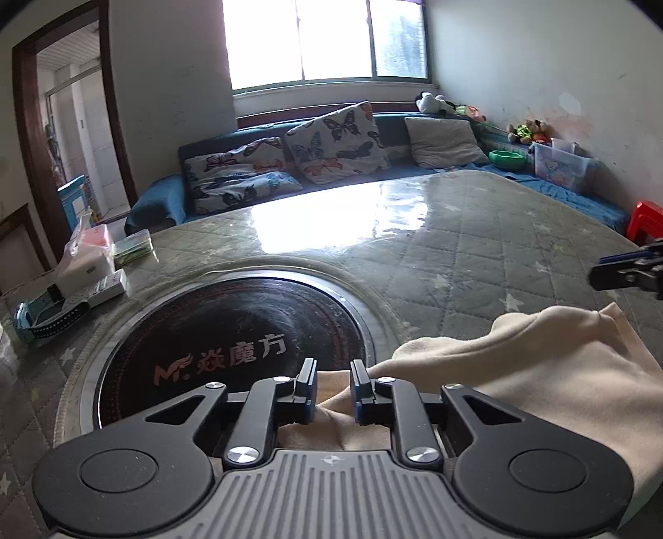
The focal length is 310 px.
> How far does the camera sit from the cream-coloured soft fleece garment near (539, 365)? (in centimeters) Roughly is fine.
It's about 15 cm away.
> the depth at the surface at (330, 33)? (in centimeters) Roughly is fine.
It's 211 cm away.
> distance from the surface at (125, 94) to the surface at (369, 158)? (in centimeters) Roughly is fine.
169 cm or so.
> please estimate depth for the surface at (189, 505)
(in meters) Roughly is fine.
Roughly 0.04 m from the viewpoint.
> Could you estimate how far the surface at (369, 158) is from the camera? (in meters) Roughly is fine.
I'd say 1.86 m.
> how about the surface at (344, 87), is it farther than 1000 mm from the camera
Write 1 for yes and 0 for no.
1
